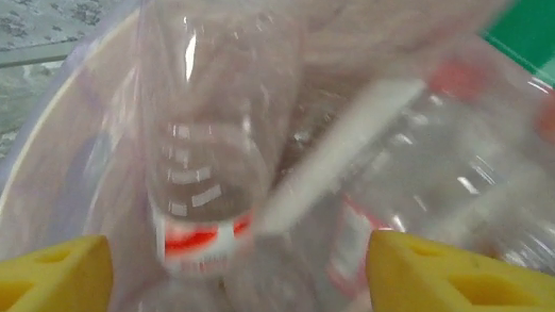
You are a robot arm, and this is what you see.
How far should the end effector advance along its axis to be level with the bottle at (x=220, y=32) in cm? Approx. 9.9 centimeters.
to point at the bottle at (x=220, y=32) how must the gripper move in left right and up down
Answer in cm. 0.7 centimeters to the left and 2.2 centimeters up.
